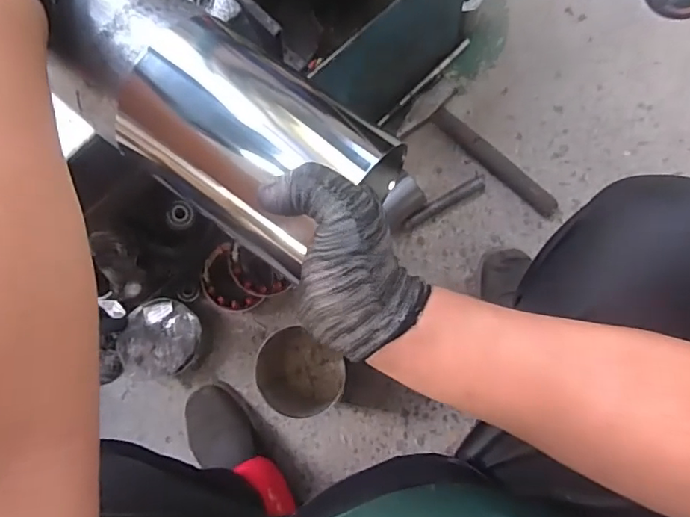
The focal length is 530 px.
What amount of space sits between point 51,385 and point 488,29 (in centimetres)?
85.6

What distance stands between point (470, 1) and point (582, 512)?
28.44 inches

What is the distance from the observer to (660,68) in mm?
827

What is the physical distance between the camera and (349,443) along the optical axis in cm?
83.8

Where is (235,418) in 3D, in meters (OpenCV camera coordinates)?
(-0.169, 0.248, 0.823)

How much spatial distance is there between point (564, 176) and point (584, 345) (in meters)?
0.60

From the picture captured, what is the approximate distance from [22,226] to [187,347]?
2.074 feet

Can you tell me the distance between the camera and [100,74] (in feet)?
1.12

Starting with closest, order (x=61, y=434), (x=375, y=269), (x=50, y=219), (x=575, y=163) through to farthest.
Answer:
(x=61, y=434)
(x=50, y=219)
(x=375, y=269)
(x=575, y=163)

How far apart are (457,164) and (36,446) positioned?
758mm

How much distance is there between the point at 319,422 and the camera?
33.41 inches

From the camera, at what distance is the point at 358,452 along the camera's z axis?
2.740ft

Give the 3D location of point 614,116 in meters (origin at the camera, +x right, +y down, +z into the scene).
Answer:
(0.426, -0.225, 0.842)

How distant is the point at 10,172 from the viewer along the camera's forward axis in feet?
0.79

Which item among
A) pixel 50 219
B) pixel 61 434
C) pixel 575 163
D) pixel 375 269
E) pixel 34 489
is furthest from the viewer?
pixel 575 163

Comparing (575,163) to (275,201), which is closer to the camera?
(275,201)

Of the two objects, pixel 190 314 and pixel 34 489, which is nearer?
pixel 34 489

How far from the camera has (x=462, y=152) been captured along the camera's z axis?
85.8cm

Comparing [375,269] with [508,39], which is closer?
[375,269]

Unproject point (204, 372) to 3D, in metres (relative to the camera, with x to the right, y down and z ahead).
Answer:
(-0.229, 0.187, 0.873)

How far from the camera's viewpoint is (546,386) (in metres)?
0.29

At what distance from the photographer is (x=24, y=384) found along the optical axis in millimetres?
207

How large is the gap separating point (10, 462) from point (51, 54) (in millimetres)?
265
